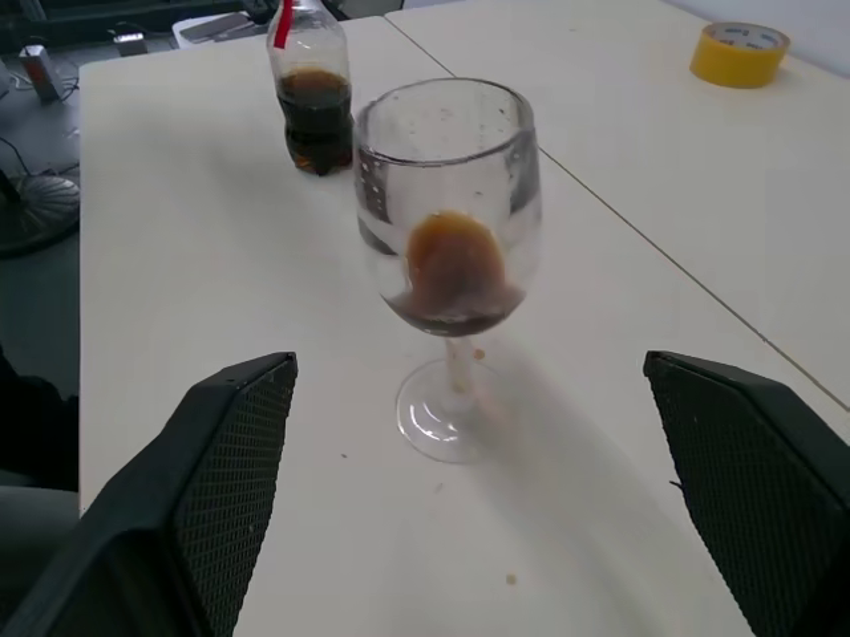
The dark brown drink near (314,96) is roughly 50 mm across.
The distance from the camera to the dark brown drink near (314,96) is 391 mm.
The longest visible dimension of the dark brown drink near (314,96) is 79 mm.
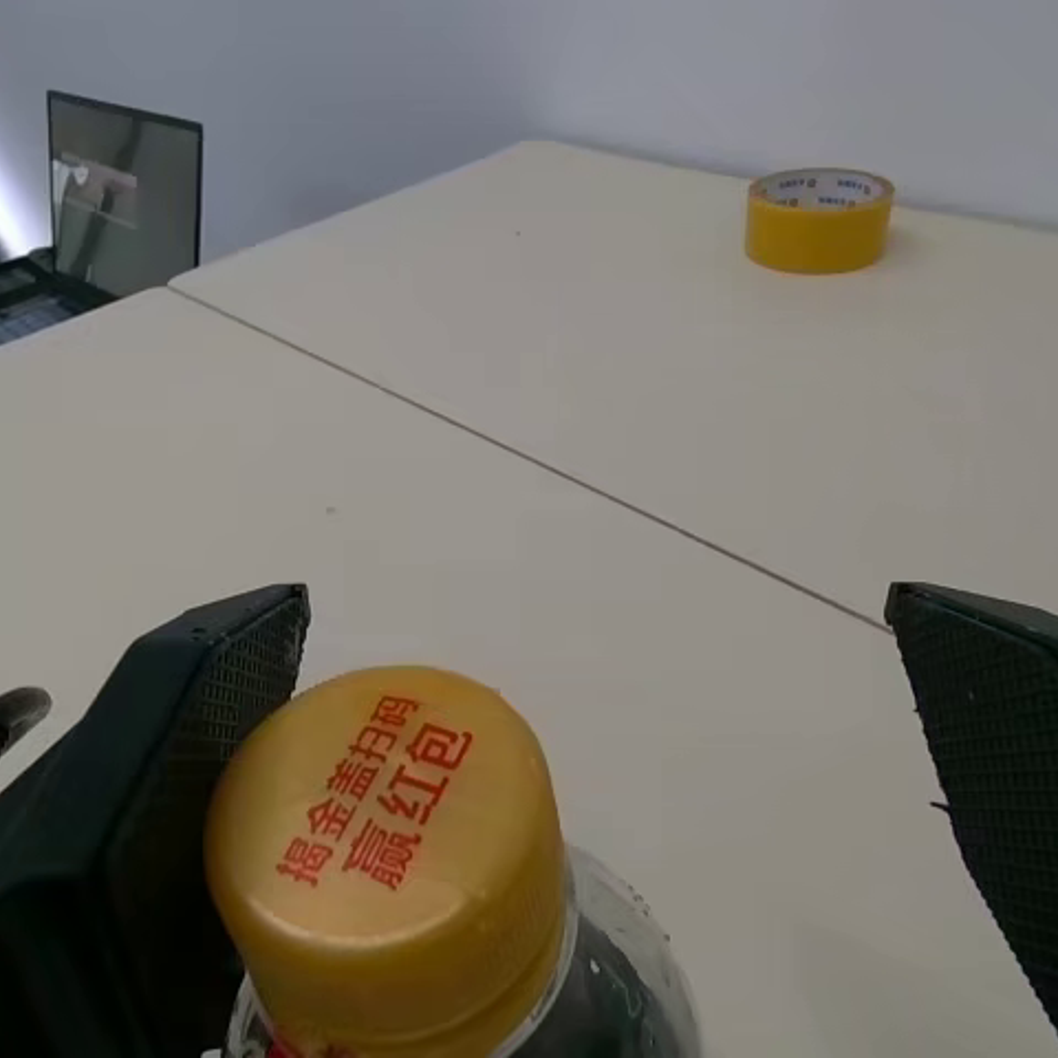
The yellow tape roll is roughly 75 mm across.
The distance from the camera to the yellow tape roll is 477 mm.
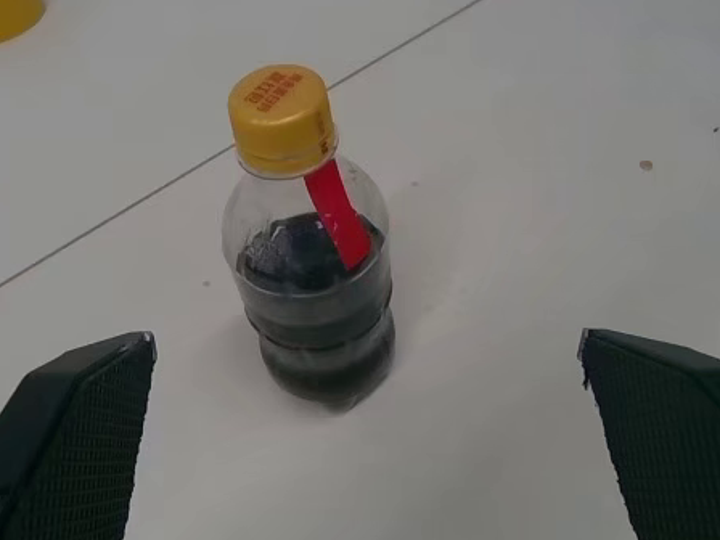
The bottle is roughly 57 mm across.
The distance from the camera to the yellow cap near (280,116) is 169 mm.
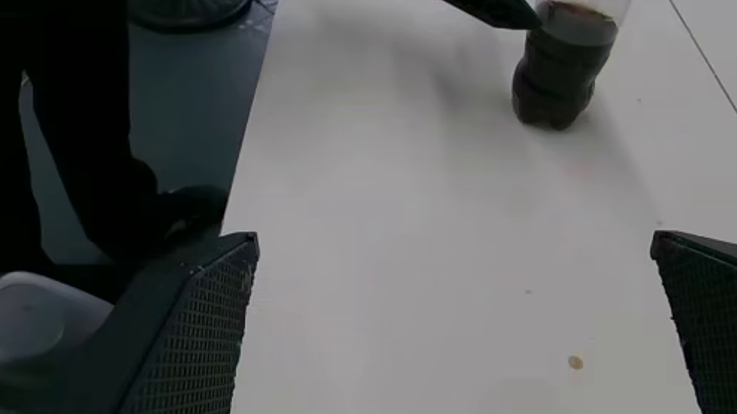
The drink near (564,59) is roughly 50 mm across.
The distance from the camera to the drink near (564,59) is 378 mm.
